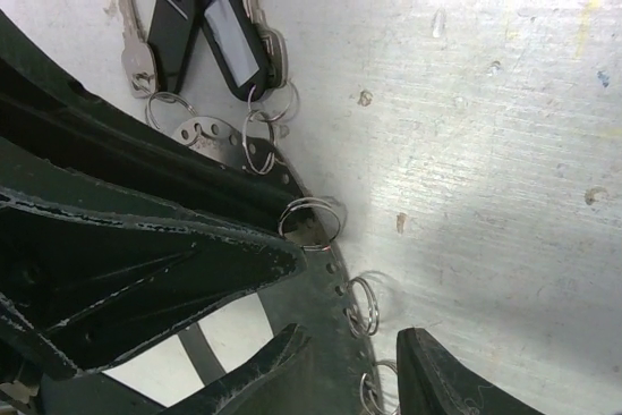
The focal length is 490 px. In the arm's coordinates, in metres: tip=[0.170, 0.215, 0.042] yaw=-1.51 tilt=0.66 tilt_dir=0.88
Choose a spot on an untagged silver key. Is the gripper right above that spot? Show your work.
Untagged silver key: at (138, 62)
Going straight down, the gripper lands at: (407, 281)
Error right in the picture ~ -0.126 m
Error up in the picture ~ 0.072 m
Picture right, in the arm's axes = (cos(yaw), sin(yaw)) = (cos(-1.51), sin(-1.51)) = (0.061, -0.998)
Picture up, in the arm's axes = (-sin(yaw), cos(yaw)) = (0.998, 0.061)
Move = error right * picture right + error up * picture up = -0.126 * (0.061, -0.998) + 0.072 * (0.998, 0.061) = (0.064, 0.130) m
New position = tip + move = (0.170, 0.215) + (0.064, 0.130) = (0.234, 0.345) m
Length of the move = sqrt(0.064**2 + 0.130**2) = 0.145 m
Lined up (within 0.02 m)? 0.145 >= 0.02, so no
